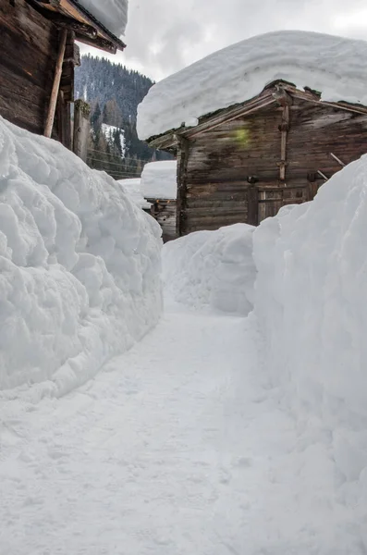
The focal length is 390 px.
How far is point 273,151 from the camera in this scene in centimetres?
1093

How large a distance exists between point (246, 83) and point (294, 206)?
24.7 ft

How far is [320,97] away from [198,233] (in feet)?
14.8

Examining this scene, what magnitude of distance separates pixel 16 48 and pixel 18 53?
0.09 m

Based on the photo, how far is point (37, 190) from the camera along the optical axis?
355cm

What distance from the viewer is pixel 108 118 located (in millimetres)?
77625

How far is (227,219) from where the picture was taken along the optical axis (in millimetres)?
11453

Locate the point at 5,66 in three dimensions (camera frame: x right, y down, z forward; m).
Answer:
(-3.28, -3.88, 7.14)

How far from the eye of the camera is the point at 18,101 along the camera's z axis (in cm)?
758

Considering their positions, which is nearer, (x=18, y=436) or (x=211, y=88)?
(x=18, y=436)

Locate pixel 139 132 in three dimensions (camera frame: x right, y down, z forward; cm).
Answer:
(-131, -426, 1145)

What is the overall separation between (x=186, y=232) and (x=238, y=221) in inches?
66.2

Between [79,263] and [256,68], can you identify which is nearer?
[79,263]

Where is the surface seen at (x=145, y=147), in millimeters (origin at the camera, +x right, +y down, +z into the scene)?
(-7028, -24085, 72125)

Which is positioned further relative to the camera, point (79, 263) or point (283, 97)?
point (283, 97)

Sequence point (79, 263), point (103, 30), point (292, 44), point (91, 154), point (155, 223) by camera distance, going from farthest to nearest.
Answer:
point (91, 154) > point (292, 44) > point (103, 30) > point (155, 223) > point (79, 263)

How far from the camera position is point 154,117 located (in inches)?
432

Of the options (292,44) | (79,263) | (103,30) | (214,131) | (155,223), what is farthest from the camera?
(214,131)

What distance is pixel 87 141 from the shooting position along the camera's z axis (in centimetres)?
969

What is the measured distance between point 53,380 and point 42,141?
266 cm

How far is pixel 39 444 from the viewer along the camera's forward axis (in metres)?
2.31

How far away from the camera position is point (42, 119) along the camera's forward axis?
8367mm

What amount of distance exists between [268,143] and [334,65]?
2.47 m
